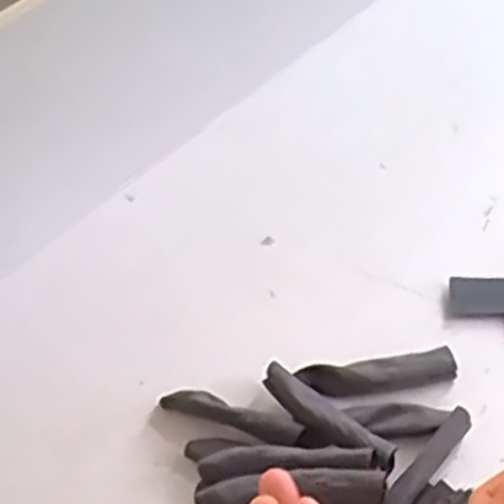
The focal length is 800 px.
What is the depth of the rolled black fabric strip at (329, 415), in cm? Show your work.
Opposite edges: (266, 375), (393, 465)
Real span ≈ 13.5 cm
Span in the image = √((393 − 266)² + (465 − 375)²) = 156 px
Depth = focal length × real span ÷ span in the image = 800 × 13.5 ÷ 156 = 69.2 cm
